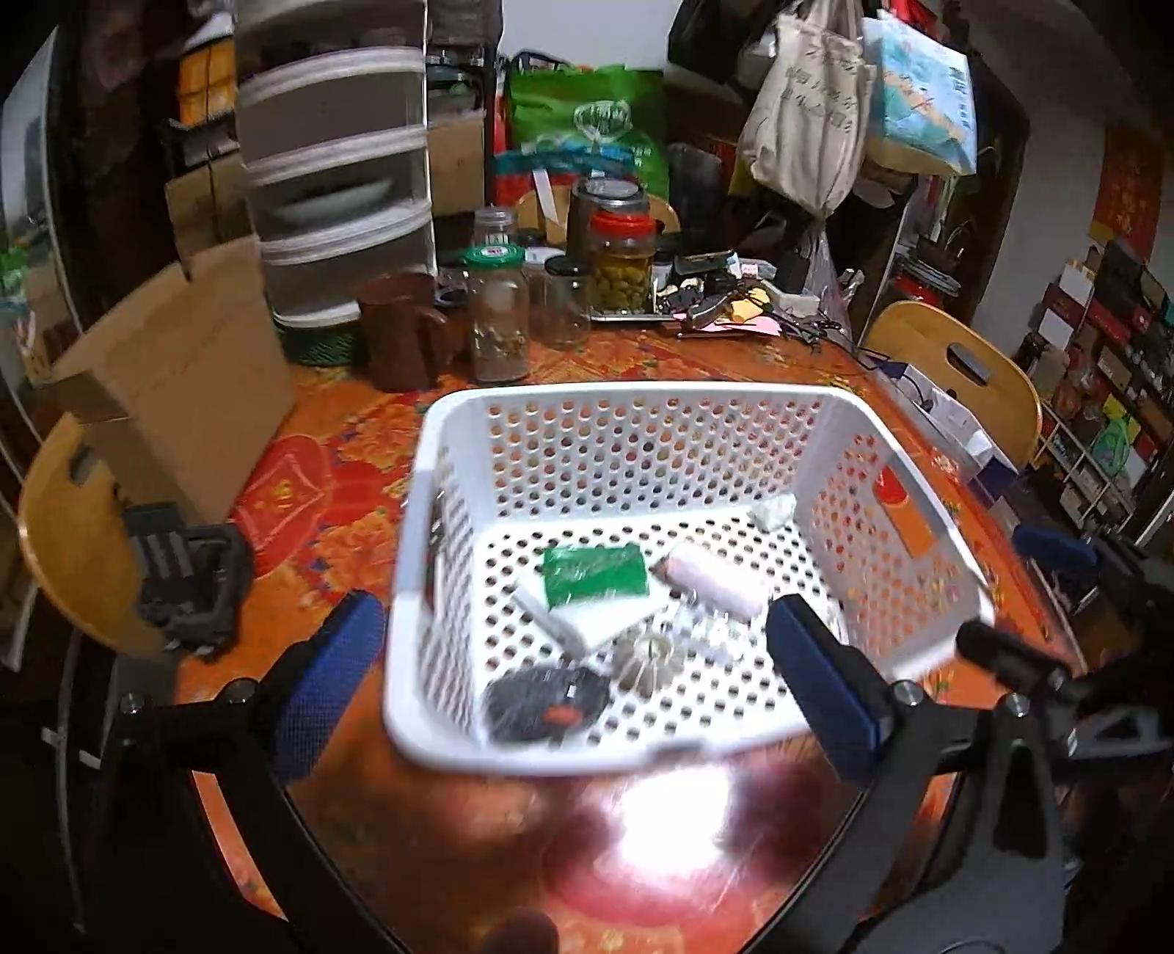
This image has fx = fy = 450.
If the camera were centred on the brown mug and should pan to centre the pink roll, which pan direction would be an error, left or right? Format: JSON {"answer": "left"}
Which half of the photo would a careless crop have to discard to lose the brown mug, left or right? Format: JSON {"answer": "left"}
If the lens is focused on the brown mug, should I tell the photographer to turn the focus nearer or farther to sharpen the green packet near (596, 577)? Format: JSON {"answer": "nearer"}
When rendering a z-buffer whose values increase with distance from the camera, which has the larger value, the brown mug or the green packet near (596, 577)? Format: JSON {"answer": "the brown mug"}
